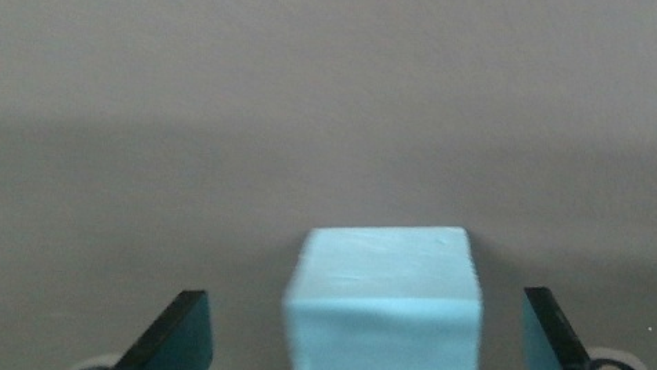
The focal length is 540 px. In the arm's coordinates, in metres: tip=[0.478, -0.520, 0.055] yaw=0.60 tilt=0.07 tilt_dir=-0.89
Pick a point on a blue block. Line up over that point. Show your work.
Blue block: pixel (383, 329)
Going straight down, the gripper lands at: (370, 305)
Gap right in the picture ≈ 0.004 m
Gap up in the picture ≈ -0.009 m
Picture right, in the arm's axes = (cos(yaw), sin(yaw)) = (cos(0.60), sin(0.60)) = (0.825, 0.565)
Picture up, in the arm's axes = (-sin(yaw), cos(yaw)) = (-0.565, 0.825)
Move = gap right · picture right + gap up · picture up = 0.004 · (0.825, 0.565) + (-0.009) · (-0.565, 0.825) = (0.008, -0.005) m
Goal = tip + move = (0.478, -0.520) + (0.008, -0.005) = (0.486, -0.525) m
Length of the move = √(0.008² + (-0.005)²) = 0.009 m
Lined up before the move (within 0.02 m)? 0.009 < 0.02, so yes
